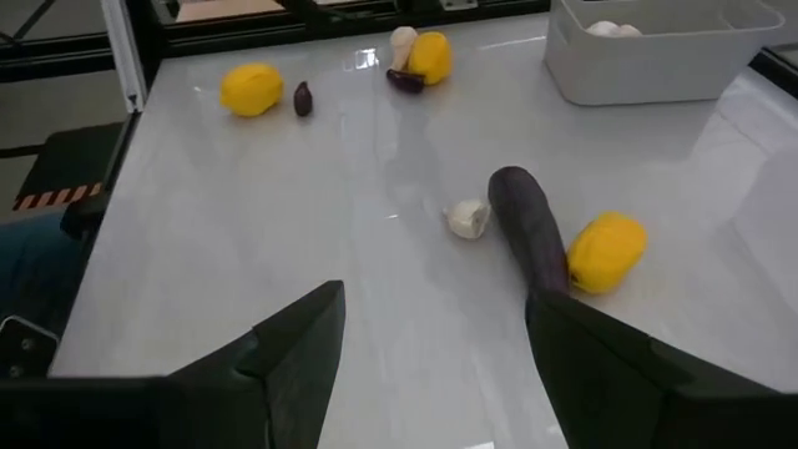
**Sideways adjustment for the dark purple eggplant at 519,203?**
Maybe 3.1 in to the right.

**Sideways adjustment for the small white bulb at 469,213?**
Maybe 1.7 in to the right.

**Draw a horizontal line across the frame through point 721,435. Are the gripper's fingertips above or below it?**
The gripper's fingertips appear above point 721,435 in the frame.

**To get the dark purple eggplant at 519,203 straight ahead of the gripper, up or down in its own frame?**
You'd move down.

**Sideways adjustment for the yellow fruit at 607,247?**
Maybe 5.2 in to the right.

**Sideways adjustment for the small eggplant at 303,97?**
Maybe 4.6 in to the left.

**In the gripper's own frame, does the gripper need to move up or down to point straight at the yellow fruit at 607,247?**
The gripper should go down.

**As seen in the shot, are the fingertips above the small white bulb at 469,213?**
No.

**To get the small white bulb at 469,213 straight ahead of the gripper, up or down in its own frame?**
Move down.

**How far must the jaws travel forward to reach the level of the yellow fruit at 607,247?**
6.2 in ahead.

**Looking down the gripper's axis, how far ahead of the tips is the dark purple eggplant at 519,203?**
7.9 in or so.

